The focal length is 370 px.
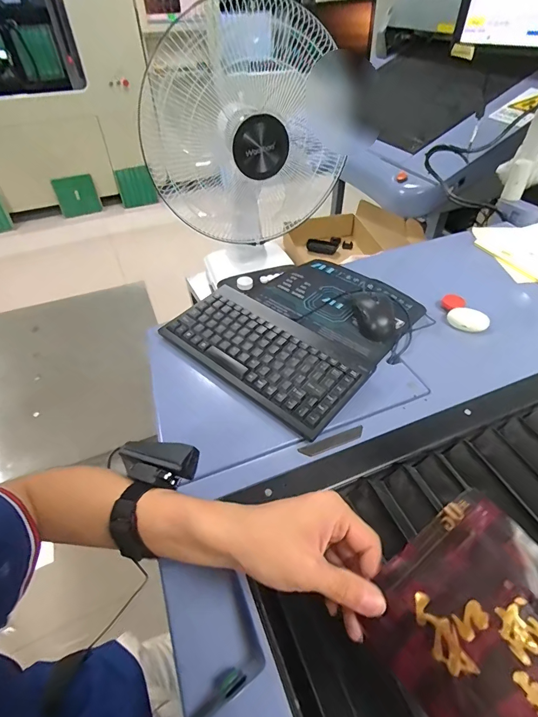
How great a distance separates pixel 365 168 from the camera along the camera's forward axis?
147.3 centimetres

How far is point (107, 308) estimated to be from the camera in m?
1.067

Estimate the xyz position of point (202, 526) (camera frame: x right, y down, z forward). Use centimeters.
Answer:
(-5.0, 12.5, 27.7)

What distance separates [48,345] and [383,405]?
3.019 feet

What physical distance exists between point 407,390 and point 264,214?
2.316 ft

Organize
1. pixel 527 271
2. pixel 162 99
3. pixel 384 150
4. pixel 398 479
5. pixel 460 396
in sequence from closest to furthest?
pixel 398 479
pixel 460 396
pixel 527 271
pixel 162 99
pixel 384 150

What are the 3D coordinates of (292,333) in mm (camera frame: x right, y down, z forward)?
(35, -36, 546)

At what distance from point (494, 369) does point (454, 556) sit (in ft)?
1.239

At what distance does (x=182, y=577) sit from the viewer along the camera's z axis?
36.5cm

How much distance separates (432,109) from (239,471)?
173.4 centimetres

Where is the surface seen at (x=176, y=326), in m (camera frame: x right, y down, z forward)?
(-0.142, -0.050, 0.571)

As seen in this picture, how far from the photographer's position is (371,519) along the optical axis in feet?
1.332

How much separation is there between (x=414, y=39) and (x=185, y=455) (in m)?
2.412

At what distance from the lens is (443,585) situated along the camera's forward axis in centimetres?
23.5

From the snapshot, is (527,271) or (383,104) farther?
(383,104)

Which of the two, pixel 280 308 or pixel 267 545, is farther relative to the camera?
pixel 280 308

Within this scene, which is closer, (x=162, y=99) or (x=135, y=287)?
(x=162, y=99)

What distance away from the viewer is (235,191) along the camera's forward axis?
1000 millimetres

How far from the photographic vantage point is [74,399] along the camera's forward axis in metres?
0.825

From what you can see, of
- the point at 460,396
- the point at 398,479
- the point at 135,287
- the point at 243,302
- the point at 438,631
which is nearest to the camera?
the point at 438,631

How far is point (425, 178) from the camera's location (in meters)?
1.386

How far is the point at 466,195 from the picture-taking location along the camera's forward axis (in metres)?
1.361

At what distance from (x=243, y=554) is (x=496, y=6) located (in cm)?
100.4
